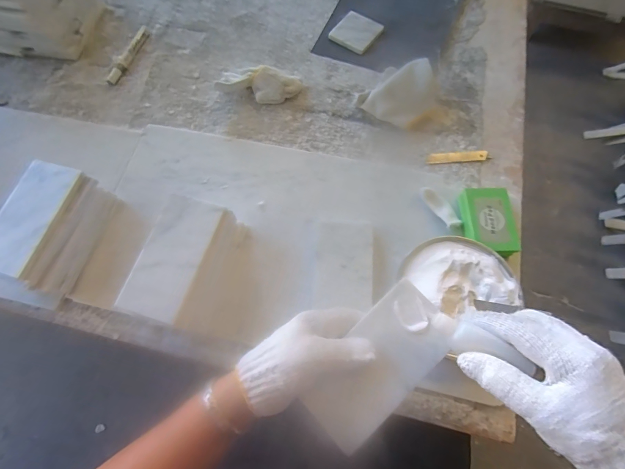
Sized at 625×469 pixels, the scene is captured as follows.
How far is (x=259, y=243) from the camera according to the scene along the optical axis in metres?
0.47

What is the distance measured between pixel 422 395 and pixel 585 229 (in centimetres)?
137.7

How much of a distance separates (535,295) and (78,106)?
155.2cm

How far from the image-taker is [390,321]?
313mm

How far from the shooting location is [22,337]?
3.756ft

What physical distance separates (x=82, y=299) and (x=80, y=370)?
35.57 inches

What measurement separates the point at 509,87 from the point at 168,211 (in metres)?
0.59

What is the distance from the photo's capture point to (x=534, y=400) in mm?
235

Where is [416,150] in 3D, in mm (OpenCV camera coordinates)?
(169, -136, 530)

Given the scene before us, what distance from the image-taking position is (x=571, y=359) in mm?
232

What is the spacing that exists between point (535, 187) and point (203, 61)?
132.9cm

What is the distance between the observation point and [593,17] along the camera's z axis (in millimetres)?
1401

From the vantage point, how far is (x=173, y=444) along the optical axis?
0.28m

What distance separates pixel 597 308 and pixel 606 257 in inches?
8.26

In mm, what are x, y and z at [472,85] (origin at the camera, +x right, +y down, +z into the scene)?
(279, -260, 571)

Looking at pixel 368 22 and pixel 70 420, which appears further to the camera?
pixel 70 420

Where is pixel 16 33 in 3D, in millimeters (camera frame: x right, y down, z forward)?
(-534, -362, 590)

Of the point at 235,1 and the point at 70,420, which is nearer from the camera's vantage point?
the point at 235,1

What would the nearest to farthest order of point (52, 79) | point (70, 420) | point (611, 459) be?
point (611, 459) < point (52, 79) < point (70, 420)

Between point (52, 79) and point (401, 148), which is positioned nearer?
point (401, 148)

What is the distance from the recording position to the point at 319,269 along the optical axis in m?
0.44

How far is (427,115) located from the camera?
0.54 metres

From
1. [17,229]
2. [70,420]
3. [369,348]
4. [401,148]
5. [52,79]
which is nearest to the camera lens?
[369,348]
